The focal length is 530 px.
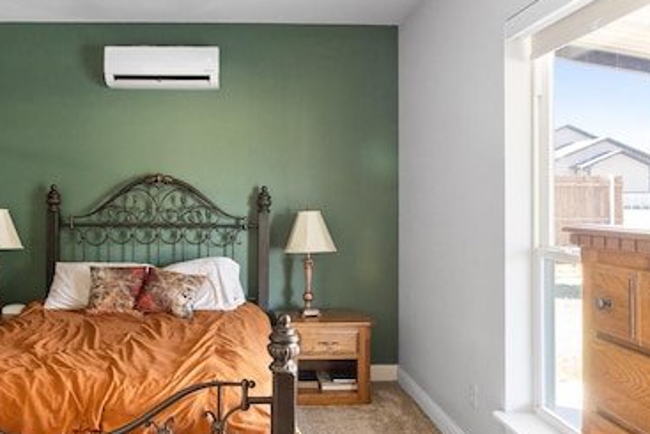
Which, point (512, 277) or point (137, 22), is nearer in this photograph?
point (512, 277)

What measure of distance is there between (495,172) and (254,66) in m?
2.03

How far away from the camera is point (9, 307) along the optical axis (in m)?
3.38

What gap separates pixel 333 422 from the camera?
3.27m

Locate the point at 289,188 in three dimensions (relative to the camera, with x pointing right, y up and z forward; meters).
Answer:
(-0.28, 0.21, 3.94)

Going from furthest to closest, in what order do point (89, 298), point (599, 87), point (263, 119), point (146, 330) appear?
point (263, 119) > point (89, 298) > point (146, 330) > point (599, 87)

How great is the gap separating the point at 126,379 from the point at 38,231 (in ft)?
7.32

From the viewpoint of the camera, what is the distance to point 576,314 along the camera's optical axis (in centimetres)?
236

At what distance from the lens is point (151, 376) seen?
6.63ft

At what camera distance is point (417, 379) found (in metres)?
3.72

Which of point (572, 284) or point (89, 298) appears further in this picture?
point (89, 298)

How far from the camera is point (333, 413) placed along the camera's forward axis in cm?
341

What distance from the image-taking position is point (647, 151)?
1905 millimetres

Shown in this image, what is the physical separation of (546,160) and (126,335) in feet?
7.02

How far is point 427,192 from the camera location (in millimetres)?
3510

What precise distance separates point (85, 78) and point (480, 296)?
303 centimetres

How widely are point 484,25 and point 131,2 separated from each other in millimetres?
2191

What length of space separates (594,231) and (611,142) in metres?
1.11

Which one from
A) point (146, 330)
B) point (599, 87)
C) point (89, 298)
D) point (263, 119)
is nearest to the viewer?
point (599, 87)

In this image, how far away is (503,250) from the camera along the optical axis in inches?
100

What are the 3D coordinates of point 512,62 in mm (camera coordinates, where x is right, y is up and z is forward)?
(822, 697, 2508)

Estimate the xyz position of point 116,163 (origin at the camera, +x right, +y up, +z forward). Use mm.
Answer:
(-1552, 393, 3720)

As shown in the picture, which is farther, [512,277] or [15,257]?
[15,257]
